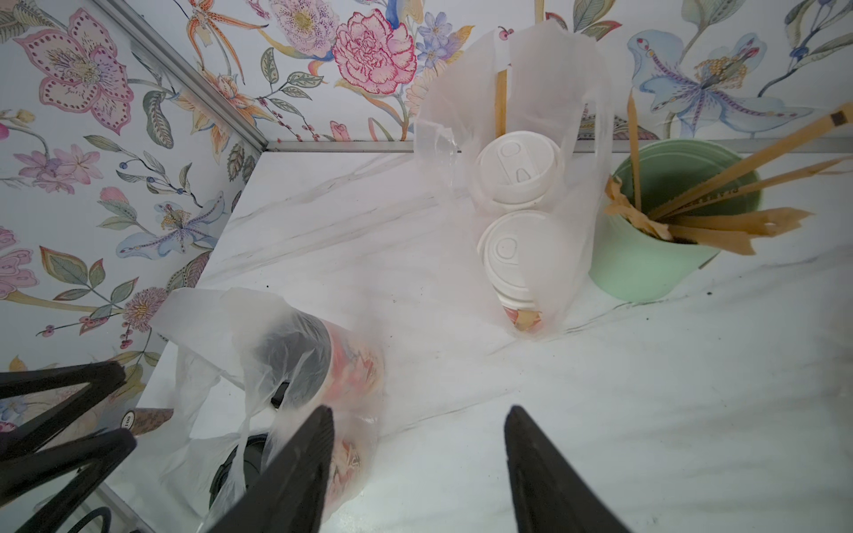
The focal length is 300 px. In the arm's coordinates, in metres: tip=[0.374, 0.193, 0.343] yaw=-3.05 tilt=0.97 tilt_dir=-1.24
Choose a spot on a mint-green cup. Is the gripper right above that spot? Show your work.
Mint-green cup: pixel (641, 265)
Spot straight below the gripper: (503, 419)
Error right in the picture: about 0.154 m
Error up in the picture: about 0.124 m
Picture right, in the arm's axes = (cos(yaw), sin(yaw)) = (cos(-3.05), sin(-3.05)) = (-0.996, -0.091)
Picture up, in the arm's axes = (-sin(yaw), cos(yaw)) = (0.091, -0.996)
Move = error right * picture right + error up * picture up = 0.154 * (-0.996, -0.091) + 0.124 * (0.091, -0.996) = (-0.142, -0.138) m
Target = tip + move = (0.374, 0.193) + (-0.142, -0.138) = (0.232, 0.055) m
Distance to move = sqrt((-0.142)^2 + (-0.138)^2) = 0.198 m
Lined up (within 0.02 m)? 0.198 >= 0.02, so no
